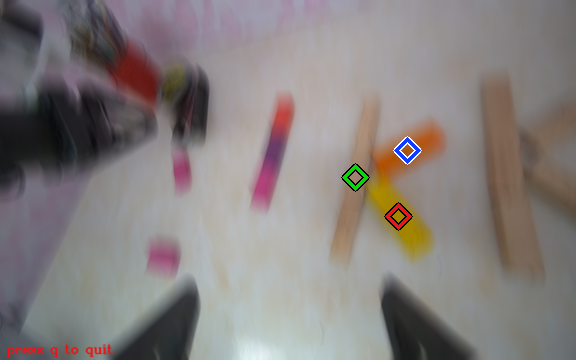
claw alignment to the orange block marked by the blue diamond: right by 16.3 centimetres, then up by 0.1 centimetres
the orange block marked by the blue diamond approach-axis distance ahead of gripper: 19.8 centimetres
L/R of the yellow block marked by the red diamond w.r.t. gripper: right
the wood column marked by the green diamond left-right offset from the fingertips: right by 9.6 centimetres
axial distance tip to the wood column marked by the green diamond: 19.3 centimetres
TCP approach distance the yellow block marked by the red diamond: 14.4 centimetres
